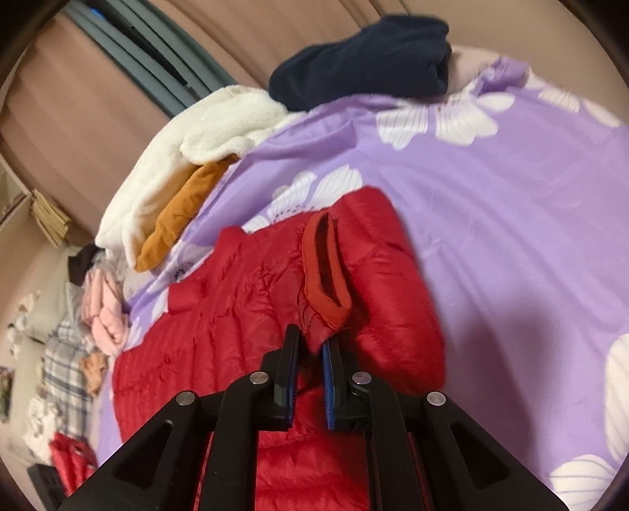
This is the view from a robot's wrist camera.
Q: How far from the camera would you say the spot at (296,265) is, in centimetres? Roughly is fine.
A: About 17 centimetres.
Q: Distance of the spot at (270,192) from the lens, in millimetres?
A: About 352 millimetres.
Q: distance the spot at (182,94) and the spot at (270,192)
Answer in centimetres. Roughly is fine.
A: About 90 centimetres.
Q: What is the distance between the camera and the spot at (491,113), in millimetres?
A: About 184 millimetres.
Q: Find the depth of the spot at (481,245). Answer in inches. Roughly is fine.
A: About 5 inches.
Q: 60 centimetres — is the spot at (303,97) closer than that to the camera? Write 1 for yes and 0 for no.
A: 1
